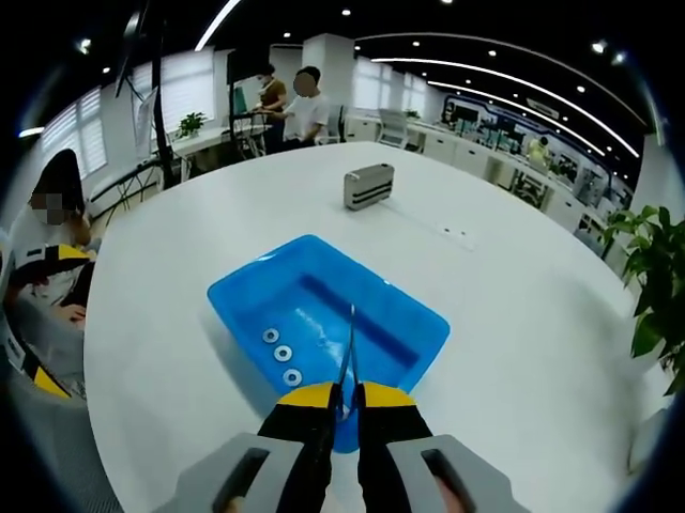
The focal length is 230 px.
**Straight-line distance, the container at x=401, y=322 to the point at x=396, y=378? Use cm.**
Roughly 5.0 cm in a straight line.

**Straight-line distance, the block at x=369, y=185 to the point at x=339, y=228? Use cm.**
Roughly 10.5 cm in a straight line.

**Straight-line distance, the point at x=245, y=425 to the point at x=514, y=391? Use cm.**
Roughly 25.0 cm in a straight line.

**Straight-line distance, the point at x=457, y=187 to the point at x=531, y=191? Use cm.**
Roughly 439.7 cm in a straight line.

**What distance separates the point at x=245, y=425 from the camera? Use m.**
Estimated at 0.136 m.

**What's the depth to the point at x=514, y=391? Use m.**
I'd estimate 0.157 m.

